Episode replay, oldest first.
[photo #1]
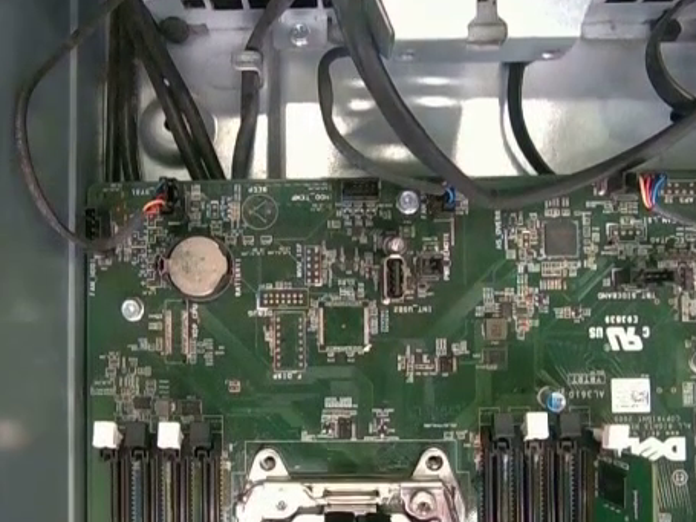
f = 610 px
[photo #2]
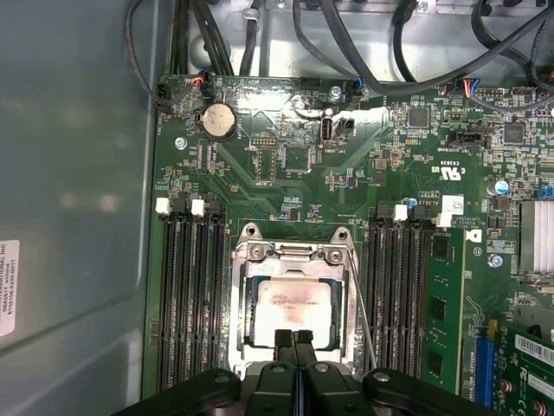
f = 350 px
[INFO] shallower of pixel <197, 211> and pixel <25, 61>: pixel <25, 61>
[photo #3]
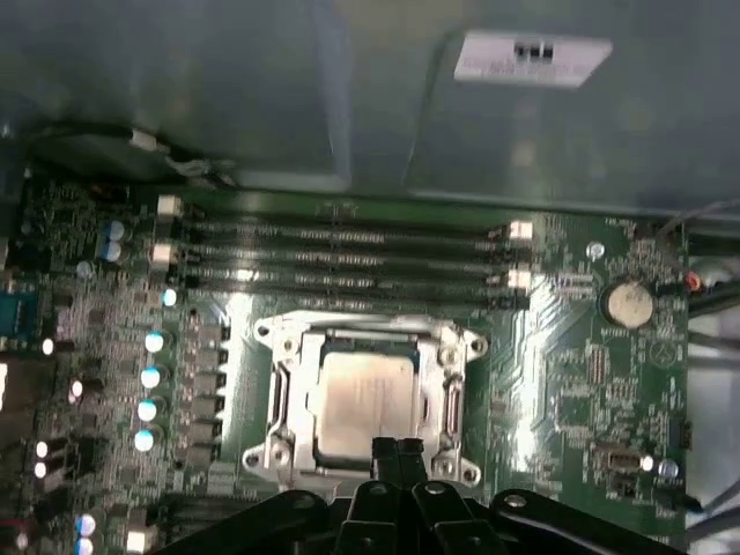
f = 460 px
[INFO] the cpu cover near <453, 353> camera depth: 20 cm
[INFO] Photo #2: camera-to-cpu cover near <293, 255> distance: 20 cm
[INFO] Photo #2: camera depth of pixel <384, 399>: 10 cm
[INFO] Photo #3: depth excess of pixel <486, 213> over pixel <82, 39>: 10 cm
